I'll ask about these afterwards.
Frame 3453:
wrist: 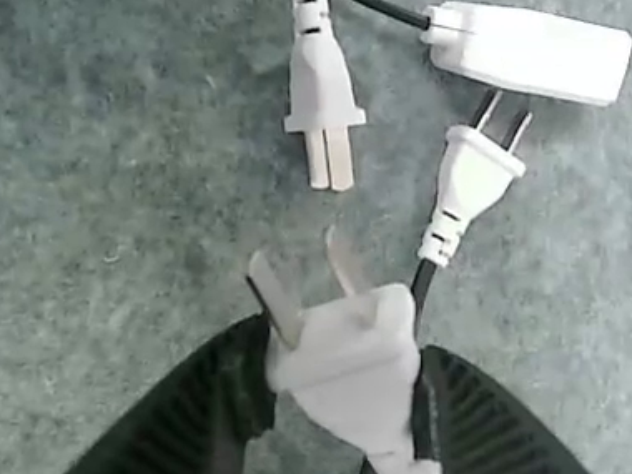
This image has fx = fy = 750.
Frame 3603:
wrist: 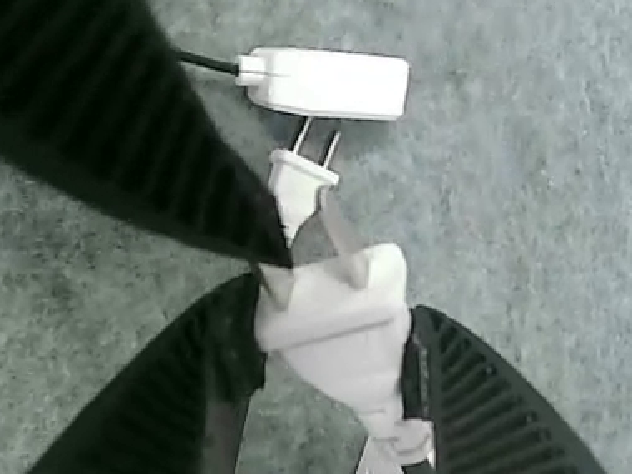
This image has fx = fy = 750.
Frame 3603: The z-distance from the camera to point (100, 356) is 23cm.
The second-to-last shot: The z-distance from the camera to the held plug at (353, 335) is 11cm.
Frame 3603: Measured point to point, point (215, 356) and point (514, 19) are 26cm apart.
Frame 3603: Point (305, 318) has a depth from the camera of 11cm.
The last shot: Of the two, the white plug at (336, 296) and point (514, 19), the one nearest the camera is the white plug at (336, 296).
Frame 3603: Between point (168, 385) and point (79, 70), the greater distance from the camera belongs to point (168, 385).
